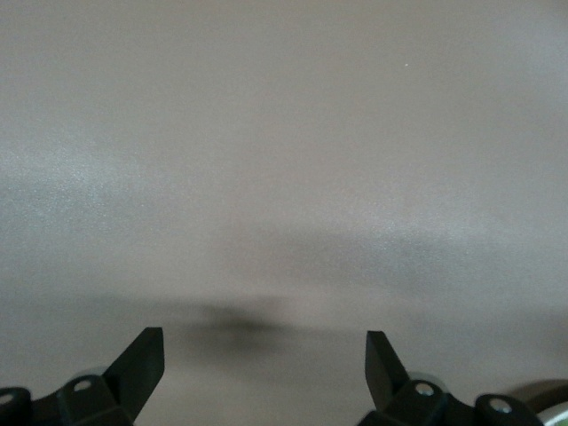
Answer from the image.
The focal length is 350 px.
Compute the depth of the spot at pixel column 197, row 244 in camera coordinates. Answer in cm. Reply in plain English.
Looking through the camera, the spot at pixel column 197, row 244 is about 20.3 cm away.
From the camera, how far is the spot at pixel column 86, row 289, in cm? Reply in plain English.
From where the picture was taken, the spot at pixel column 86, row 289 is about 19.5 cm away.
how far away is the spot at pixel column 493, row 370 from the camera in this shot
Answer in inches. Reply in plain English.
Measured from the camera, the spot at pixel column 493, row 370 is 8.9 in away.
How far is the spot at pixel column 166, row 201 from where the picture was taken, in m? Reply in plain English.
From the lens, the spot at pixel column 166, row 201 is about 0.202 m away.
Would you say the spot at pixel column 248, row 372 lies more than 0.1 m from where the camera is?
Yes.
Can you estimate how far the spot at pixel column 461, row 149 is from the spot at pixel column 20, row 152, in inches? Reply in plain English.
Measured point to point, the spot at pixel column 20, row 152 and the spot at pixel column 461, row 149 are 10.6 in apart.
